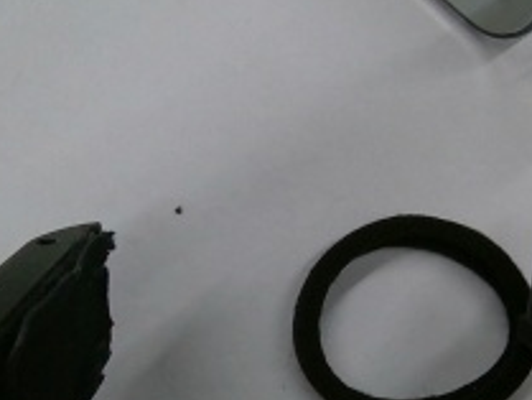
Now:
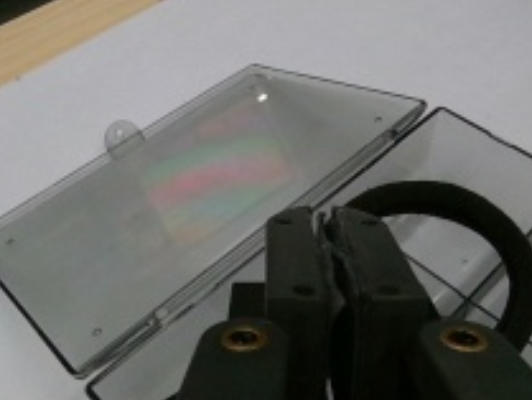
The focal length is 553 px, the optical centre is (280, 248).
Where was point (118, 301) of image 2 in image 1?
out of view
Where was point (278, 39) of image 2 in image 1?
out of view
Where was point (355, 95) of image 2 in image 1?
out of view
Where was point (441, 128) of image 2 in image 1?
out of view
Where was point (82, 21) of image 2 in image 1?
out of view
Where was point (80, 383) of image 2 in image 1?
out of view
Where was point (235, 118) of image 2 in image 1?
out of view
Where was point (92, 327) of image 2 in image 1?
out of view
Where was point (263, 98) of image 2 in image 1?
out of view
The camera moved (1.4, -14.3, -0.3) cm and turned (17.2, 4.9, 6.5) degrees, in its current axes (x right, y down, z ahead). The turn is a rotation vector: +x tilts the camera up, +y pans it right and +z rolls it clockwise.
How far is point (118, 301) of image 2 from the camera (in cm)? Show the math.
Same point in image 1: out of view, so can't triangulate
Depth ≈ 23.4 cm
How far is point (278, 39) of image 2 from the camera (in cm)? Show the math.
Same point in image 1: out of view, so can't triangulate
Depth ≈ 34.7 cm
